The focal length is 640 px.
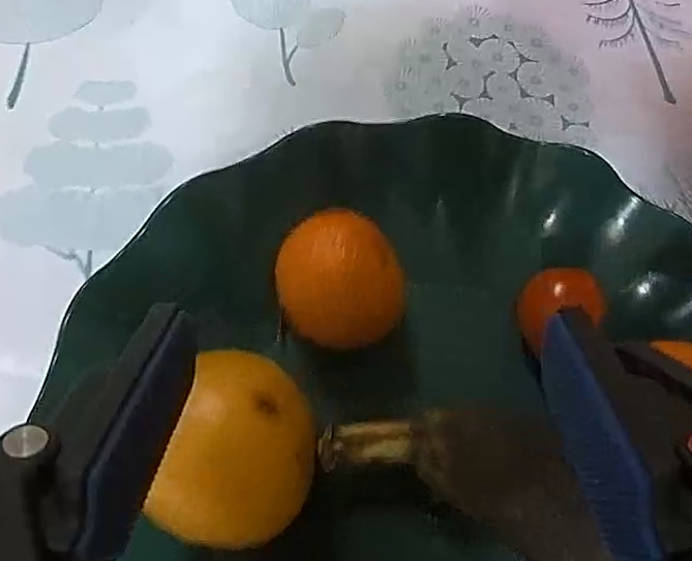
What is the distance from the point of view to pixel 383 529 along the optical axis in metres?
0.18

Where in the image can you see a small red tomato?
(561,299)

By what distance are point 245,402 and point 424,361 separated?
0.231 feet

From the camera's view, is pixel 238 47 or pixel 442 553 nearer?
pixel 442 553

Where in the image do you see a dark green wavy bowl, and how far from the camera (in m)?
(447, 138), 0.201 m

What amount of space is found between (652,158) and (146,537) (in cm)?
23.0

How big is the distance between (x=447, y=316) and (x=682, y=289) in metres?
0.08

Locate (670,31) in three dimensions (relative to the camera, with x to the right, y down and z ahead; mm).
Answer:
(156, -113, 258)

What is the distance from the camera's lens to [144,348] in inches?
4.14

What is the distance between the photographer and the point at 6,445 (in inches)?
3.11

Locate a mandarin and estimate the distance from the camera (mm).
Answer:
(338, 293), 172 mm

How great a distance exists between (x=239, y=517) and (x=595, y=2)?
258 mm

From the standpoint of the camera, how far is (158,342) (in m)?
0.11

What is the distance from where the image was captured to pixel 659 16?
26.0 centimetres

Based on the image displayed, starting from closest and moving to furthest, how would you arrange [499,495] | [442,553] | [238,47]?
[499,495]
[442,553]
[238,47]

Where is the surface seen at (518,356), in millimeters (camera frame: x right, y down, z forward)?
(56, 26, 203)

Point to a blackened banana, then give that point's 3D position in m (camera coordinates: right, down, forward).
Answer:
(468, 464), at (0.032, 0.050, 0.164)

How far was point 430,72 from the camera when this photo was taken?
23.8 cm

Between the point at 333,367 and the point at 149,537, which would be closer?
the point at 149,537

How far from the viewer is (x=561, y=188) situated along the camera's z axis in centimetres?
20.4

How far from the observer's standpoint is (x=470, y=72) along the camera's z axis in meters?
0.24
